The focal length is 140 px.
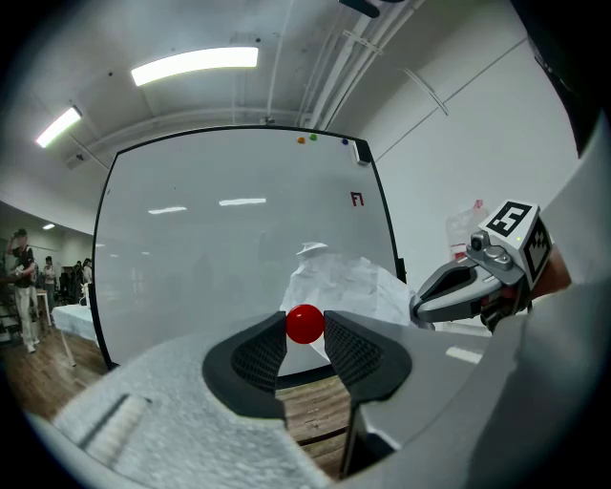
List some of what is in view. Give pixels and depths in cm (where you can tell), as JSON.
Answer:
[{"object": "crumpled sheet", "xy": [339, 287]}, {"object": "red magnet", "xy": [304, 324], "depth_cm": 10.0}]

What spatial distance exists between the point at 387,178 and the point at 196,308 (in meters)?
1.73

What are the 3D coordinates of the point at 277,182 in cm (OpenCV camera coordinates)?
(-9.3, -19.7, 44.8)

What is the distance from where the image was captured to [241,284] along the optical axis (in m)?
0.37

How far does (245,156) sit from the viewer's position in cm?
43.7

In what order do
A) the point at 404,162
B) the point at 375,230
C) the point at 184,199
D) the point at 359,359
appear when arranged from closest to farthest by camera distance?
1. the point at 359,359
2. the point at 184,199
3. the point at 375,230
4. the point at 404,162

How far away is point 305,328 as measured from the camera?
0.328 feet

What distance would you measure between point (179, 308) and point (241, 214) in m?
0.33

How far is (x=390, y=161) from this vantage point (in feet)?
3.97

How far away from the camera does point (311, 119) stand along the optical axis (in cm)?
152.2

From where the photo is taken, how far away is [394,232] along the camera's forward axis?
4.224ft

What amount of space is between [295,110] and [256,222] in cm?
241.4

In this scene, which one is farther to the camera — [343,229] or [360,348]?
[343,229]

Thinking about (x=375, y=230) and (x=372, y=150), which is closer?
(x=375, y=230)

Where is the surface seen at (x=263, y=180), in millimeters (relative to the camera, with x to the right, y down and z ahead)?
(-138, -201, 437)

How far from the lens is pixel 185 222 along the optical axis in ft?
1.17

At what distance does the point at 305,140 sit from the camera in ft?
1.68

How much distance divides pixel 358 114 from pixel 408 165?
1120mm
